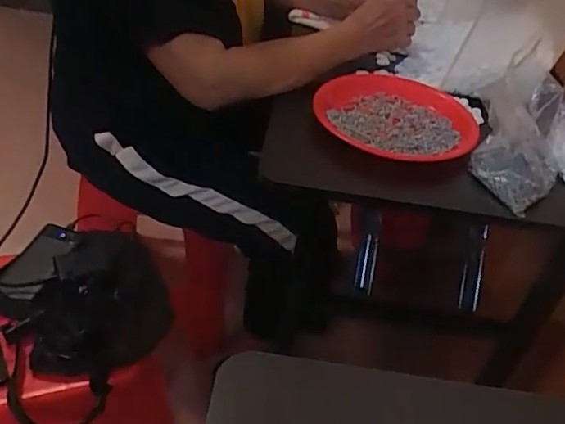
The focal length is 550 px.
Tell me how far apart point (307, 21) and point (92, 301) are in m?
0.706

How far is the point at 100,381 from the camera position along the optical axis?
735mm

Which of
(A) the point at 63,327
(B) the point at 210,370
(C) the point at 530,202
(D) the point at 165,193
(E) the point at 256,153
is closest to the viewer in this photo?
(C) the point at 530,202

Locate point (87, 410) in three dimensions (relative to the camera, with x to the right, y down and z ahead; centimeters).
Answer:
(-26.5, 27.0, 74.1)

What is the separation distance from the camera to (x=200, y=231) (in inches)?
41.77

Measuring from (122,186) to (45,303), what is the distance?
0.281 m

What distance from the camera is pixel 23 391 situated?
733mm

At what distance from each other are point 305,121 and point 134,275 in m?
0.360

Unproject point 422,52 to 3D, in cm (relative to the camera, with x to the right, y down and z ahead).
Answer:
(26.4, -29.9, 102.5)

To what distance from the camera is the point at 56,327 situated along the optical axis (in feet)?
2.513

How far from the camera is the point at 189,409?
4.174 ft

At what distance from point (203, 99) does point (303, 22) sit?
0.405 meters

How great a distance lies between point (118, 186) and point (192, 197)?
0.148 metres

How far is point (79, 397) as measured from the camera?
2.394 feet

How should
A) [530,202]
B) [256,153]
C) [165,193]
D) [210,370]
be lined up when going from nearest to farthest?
[530,202]
[256,153]
[165,193]
[210,370]

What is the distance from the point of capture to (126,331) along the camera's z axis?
0.795m

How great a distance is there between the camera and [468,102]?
0.898 metres

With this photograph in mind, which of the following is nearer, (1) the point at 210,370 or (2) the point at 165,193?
(2) the point at 165,193

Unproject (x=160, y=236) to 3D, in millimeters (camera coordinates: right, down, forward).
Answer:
(-391, 77, 1744)

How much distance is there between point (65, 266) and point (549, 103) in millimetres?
727

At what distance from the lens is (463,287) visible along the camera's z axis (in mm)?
883

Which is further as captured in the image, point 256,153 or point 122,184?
point 122,184
